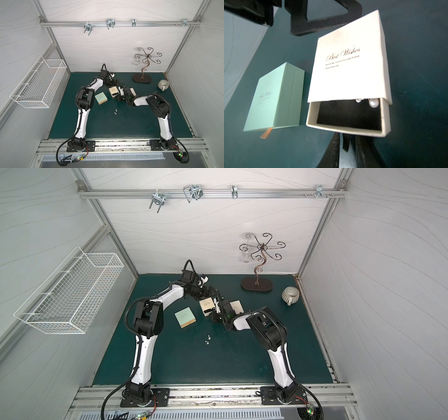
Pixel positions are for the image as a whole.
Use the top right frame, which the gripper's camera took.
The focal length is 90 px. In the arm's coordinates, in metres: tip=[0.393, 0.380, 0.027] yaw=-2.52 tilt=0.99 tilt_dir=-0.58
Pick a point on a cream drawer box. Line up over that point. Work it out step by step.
Cream drawer box: at (348, 69)
Going straight down, the gripper lands at: (349, 136)
Offset right in the image ≈ 0.018 m
Offset up in the image ≈ 0.055 m
Image right, in the arm's axes = (cos(yaw), sin(yaw)) = (cos(-2.52), sin(-2.52)) = (-0.813, -0.582)
Image up, in the arm's axes = (-sin(yaw), cos(yaw)) = (0.582, -0.813)
Move = offset right × image right + offset up × image up = 0.018 × (-0.813, -0.582) + 0.055 × (0.582, -0.813) = (0.017, -0.055) m
Target = tip + move = (0.393, 0.380) + (0.017, -0.055) = (0.410, 0.325) m
Distance to move = √(0.017² + (-0.055)²) = 0.058 m
Lined up before moving (within 0.02 m)? 0.058 ≥ 0.02, so no
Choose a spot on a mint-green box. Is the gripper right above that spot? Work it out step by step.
Mint-green box: at (277, 96)
Going straight down, the gripper lands at: (349, 136)
Offset right in the image ≈ -0.100 m
Offset up in the image ≈ 0.047 m
Image right, in the arm's axes = (cos(yaw), sin(yaw)) = (cos(-2.52), sin(-2.52)) = (-0.813, -0.582)
Image up, in the arm's axes = (-sin(yaw), cos(yaw)) = (0.582, -0.813)
Move = offset right × image right + offset up × image up = -0.100 × (-0.813, -0.582) + 0.047 × (0.582, -0.813) = (0.109, 0.020) m
Target = tip + move = (0.393, 0.380) + (0.109, 0.020) = (0.502, 0.400) m
Distance to move = √(0.109² + 0.020²) = 0.111 m
Lined up (within 0.02 m)? 0.111 ≥ 0.02, so no
